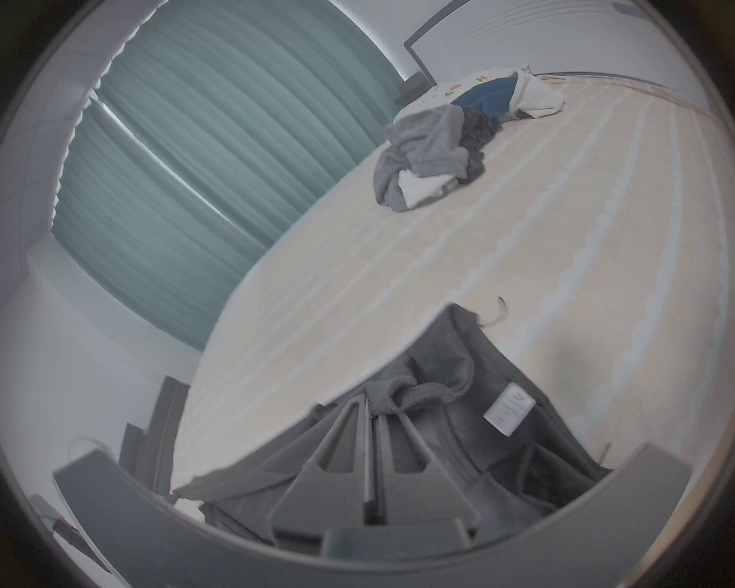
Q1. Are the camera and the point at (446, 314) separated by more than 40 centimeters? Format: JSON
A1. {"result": false}

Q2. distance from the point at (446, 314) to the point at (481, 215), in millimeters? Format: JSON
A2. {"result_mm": 152}

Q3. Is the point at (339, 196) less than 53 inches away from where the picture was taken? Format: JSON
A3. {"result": true}

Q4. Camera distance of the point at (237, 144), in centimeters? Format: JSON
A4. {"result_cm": 101}

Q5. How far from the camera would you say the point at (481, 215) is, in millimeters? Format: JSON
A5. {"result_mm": 225}

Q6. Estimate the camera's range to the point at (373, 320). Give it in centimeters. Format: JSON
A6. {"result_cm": 24}

